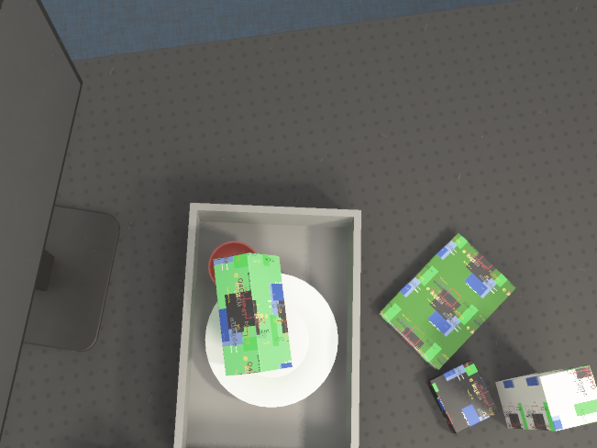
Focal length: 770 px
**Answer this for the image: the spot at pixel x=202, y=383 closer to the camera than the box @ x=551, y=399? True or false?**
False.

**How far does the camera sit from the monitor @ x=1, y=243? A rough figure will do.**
37 in.

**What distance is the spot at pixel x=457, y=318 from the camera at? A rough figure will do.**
47 in.

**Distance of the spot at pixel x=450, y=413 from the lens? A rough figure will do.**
46 in.

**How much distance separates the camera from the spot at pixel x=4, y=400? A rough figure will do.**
41 in.

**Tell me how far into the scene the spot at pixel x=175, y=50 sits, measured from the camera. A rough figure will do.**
51 in.

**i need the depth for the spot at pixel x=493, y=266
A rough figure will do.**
48 in.

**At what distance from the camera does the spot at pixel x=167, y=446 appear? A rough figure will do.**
45 in.

